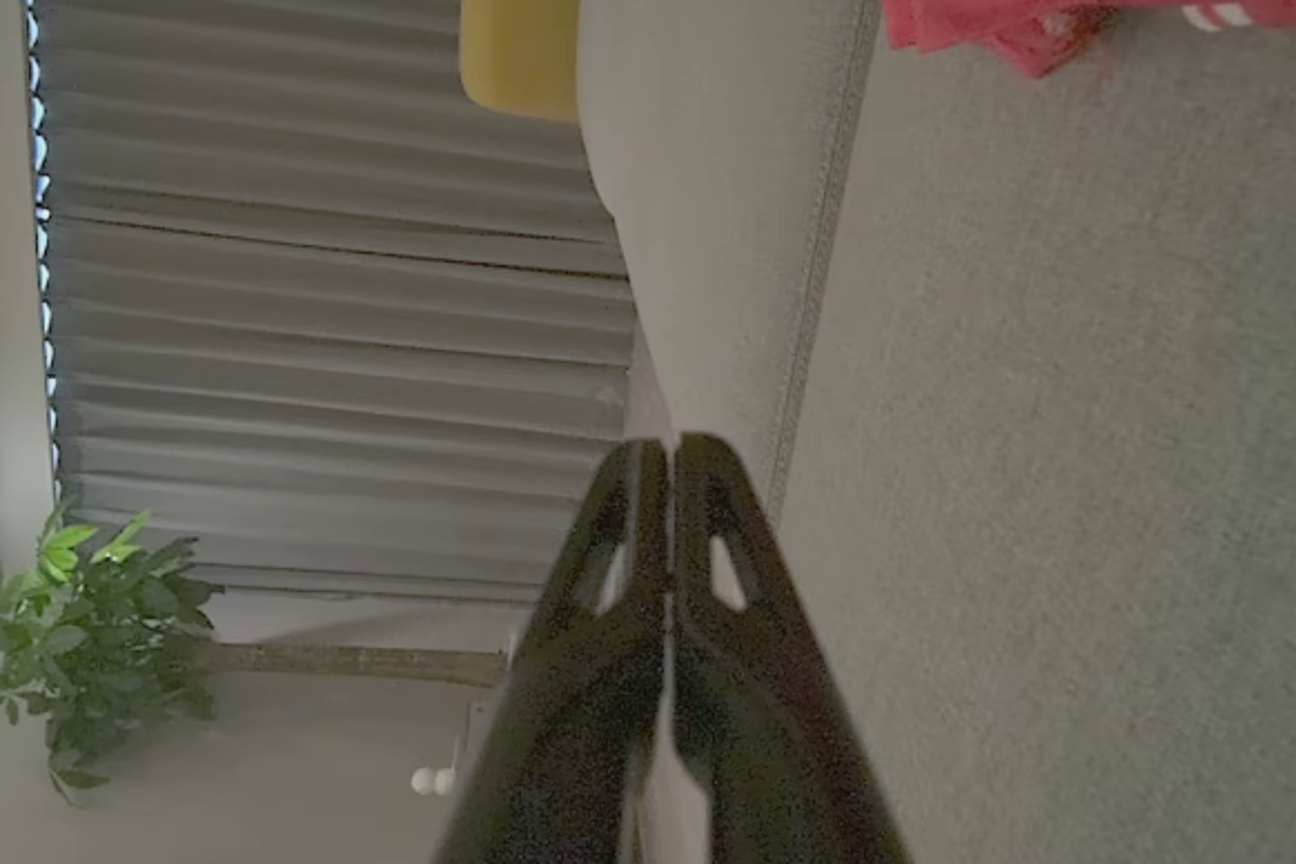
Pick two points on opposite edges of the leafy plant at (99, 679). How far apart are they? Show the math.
Actual span ≈ 77.1 cm
Edges: (96, 525), (101, 781)
Apparent span = √((101 - 96)² + (781 - 525)²) = 256 px
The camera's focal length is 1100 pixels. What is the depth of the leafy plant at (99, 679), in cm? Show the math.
Depth = focal length × actual span / apparent span = 1100 × 77.1 / 256 = 331.3 cm
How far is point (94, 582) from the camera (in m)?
3.266
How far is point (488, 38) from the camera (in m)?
2.699
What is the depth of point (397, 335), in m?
3.820
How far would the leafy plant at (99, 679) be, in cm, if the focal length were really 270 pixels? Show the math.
Depth = focal length × actual span / apparent span = 270 × 77.1 / 256 = 81.3 cm
